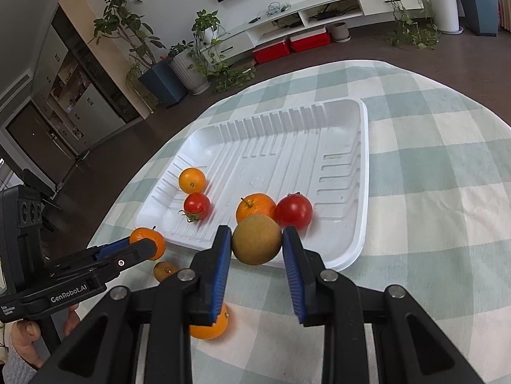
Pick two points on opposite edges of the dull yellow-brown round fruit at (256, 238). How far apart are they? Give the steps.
Physical size ≈ 2.6 cm
Edges: (256, 214), (256, 264)
Size in the image = 264 − 214 = 50 px
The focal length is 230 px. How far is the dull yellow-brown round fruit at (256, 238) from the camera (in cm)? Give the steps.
Depth = focal length × physical size ÷ size in the image = 230 × 2.6 ÷ 50 = 12.0 cm
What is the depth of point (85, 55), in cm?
220.8
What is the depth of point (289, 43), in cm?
178.2
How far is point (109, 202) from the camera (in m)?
1.709
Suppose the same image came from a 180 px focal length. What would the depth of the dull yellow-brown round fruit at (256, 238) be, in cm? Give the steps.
Depth = focal length × physical size ÷ size in the image = 180 × 2.6 ÷ 50 = 9.4 cm
